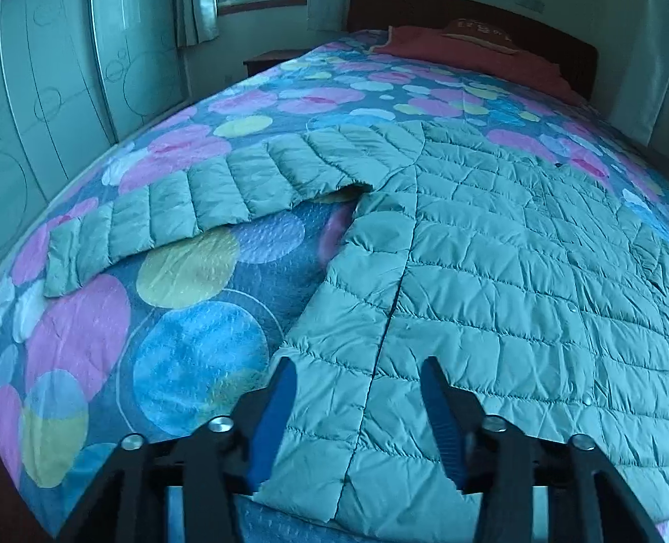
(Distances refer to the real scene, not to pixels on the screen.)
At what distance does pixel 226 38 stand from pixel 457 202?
7.528 feet

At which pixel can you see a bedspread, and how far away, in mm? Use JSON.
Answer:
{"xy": [107, 346], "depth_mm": 210}

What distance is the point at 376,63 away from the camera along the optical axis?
933 millimetres

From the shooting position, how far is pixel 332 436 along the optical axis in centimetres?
16.6

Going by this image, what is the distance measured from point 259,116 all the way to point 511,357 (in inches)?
21.29

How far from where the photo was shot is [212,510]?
0.144 feet

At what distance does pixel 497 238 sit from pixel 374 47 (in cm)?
135.9

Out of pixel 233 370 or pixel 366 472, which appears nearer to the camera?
pixel 366 472

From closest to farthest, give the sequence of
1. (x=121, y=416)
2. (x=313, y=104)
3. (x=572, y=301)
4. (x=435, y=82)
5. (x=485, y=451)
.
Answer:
(x=485, y=451)
(x=121, y=416)
(x=572, y=301)
(x=313, y=104)
(x=435, y=82)

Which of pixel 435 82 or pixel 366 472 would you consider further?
pixel 435 82

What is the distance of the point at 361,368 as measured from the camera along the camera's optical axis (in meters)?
0.200

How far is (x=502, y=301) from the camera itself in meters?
0.228

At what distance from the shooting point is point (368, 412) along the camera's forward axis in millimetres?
176

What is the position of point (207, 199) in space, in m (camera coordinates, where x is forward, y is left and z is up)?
(0.310, 0.137, 0.078)

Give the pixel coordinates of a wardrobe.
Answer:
(31,89)

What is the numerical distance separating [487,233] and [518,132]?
1.447ft

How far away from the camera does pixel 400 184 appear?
1.058 ft

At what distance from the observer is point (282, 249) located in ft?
0.922

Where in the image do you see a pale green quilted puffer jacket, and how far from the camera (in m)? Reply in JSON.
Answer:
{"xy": [501, 275], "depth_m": 0.246}

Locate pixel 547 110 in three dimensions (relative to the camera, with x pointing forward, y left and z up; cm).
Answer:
(74.4, -68.2, 54.8)
